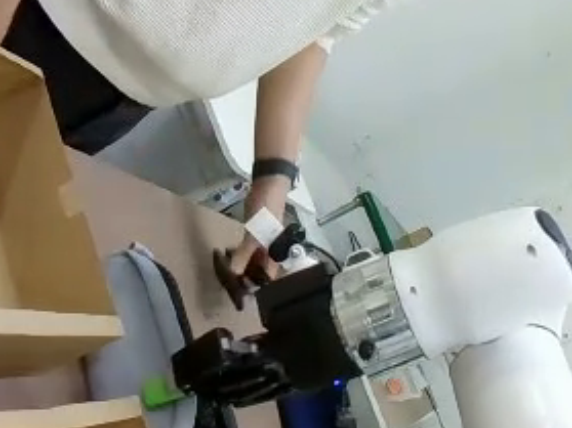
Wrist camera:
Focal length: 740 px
Give the depth of the point at x=273, y=123 relative to the camera. (Unit: m)

about 1.003 metres

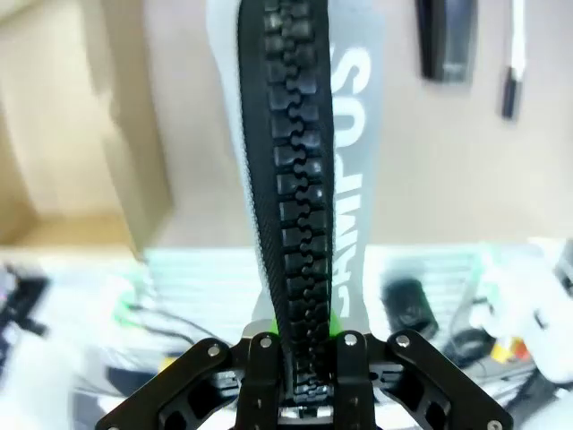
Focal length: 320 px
Give the depth of the point at x=486, y=142 relative to the camera. (Unit: m)

about 0.261 metres

